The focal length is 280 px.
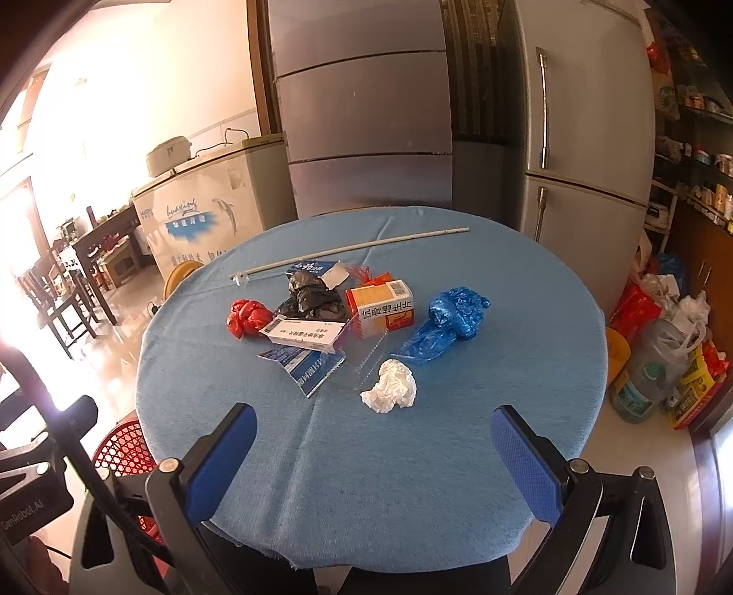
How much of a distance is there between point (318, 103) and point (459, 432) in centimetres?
94.8

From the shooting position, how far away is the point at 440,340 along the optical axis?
1.018 feet

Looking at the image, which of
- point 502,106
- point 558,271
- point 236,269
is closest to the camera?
point 558,271

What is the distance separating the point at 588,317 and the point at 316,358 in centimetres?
41.9

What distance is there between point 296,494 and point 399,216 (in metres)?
0.700

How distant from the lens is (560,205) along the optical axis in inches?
27.09

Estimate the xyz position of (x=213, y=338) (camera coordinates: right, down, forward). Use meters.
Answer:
(-0.253, 0.026, 0.402)

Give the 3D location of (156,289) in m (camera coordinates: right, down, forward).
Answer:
(-1.905, -0.295, 1.958)

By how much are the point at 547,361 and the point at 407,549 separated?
0.270m

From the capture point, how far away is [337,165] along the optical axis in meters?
0.822

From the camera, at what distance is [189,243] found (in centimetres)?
128.7

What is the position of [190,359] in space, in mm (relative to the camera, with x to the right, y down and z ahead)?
(-279, 57, 367)

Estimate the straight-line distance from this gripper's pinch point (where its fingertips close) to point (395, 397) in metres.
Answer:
0.140

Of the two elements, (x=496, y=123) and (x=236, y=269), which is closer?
(x=236, y=269)

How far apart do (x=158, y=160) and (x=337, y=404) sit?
1.691 m

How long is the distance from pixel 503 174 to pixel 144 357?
1.590m

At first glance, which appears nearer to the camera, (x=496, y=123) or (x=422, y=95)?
(x=422, y=95)

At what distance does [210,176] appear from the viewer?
1.007m

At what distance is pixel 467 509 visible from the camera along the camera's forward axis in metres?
0.191

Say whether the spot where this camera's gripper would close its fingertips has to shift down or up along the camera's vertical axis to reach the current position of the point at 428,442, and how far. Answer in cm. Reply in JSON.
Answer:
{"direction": "down", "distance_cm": 7.9}

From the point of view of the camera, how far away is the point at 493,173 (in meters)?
1.216

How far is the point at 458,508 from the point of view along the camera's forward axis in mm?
193

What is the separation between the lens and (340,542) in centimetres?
18.1

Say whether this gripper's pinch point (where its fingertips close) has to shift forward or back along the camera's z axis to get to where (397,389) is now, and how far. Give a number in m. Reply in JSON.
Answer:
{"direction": "forward", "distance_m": 0.132}

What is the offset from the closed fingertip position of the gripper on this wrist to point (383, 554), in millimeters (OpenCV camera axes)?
(9, 151, 40)

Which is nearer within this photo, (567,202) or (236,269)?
(236,269)

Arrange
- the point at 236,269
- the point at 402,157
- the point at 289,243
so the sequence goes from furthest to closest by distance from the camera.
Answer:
the point at 402,157, the point at 289,243, the point at 236,269
